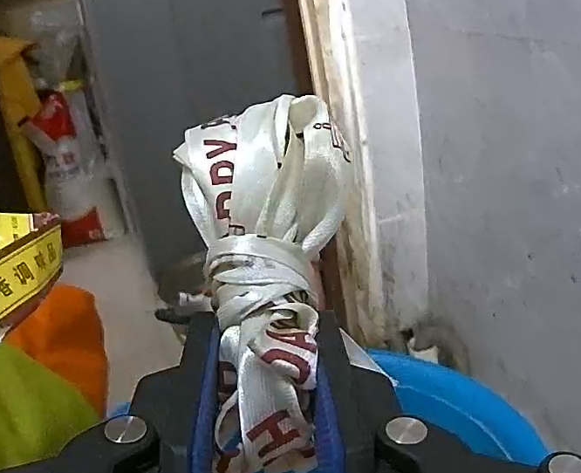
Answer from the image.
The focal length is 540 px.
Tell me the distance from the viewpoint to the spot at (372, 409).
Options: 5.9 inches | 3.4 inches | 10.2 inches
3.4 inches
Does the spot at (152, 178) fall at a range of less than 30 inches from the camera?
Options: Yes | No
No
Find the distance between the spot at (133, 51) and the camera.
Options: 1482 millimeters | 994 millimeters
994 millimeters
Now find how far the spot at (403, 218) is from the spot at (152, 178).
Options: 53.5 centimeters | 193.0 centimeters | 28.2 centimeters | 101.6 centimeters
53.5 centimeters
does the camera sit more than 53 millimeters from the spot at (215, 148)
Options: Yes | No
Yes
